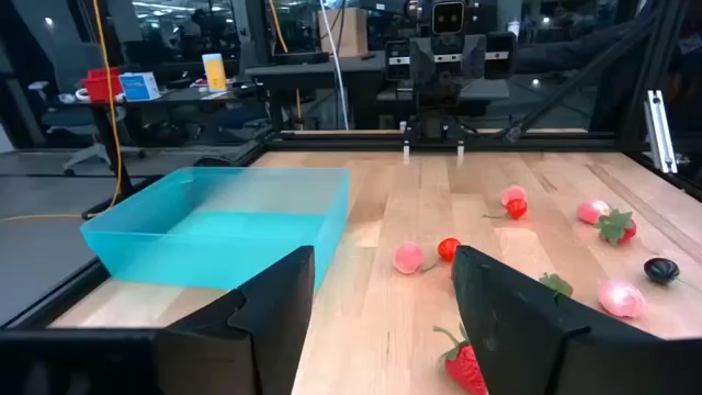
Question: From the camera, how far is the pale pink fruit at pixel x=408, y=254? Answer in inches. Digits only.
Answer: 14.4

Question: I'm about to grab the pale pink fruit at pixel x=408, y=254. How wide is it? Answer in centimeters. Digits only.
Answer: 2.9

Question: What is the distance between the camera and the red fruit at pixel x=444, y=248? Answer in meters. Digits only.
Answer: 0.381

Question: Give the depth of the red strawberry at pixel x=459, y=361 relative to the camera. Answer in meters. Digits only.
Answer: 0.243

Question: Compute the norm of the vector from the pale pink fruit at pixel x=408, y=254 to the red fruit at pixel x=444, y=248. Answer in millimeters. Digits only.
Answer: 44

